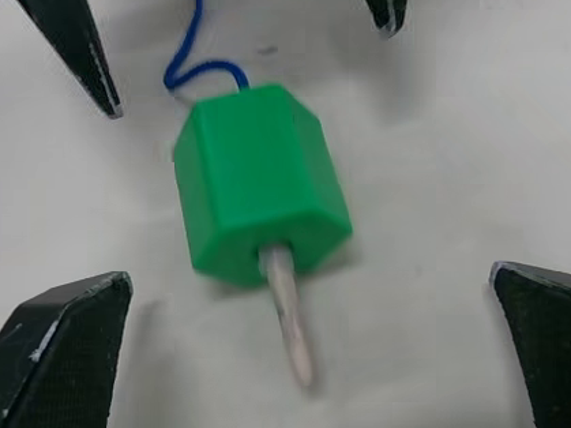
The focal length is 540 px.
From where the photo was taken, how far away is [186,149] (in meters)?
0.108

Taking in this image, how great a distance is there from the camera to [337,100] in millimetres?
131

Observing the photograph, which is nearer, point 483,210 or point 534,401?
point 534,401

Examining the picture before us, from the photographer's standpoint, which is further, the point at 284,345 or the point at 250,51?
the point at 250,51

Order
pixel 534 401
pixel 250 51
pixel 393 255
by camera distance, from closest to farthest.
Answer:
pixel 534 401 → pixel 393 255 → pixel 250 51

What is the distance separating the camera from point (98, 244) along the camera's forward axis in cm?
11.8

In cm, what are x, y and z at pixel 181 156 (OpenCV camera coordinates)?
(-2.1, -1.2, 11.1)

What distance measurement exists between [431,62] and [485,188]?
37mm

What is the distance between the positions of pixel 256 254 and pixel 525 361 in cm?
5.1

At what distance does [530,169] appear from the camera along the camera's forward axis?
0.118 meters

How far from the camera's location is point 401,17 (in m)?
0.110

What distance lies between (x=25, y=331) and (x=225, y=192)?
41 mm

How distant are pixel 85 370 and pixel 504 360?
74 mm

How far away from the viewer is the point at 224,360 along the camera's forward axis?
10.3 cm

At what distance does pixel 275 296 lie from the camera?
0.100 metres

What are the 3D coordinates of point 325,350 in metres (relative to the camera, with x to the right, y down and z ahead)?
(0.008, 0.026, 0.102)

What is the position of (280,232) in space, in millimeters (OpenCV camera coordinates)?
(-1, 3, 96)

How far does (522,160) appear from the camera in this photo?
11.9cm

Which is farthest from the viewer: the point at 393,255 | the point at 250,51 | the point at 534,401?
the point at 250,51

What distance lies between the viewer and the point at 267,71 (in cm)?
13.9

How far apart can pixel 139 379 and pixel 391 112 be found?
0.082m

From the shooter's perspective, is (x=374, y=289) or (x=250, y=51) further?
(x=250, y=51)

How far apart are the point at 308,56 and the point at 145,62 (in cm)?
4.4
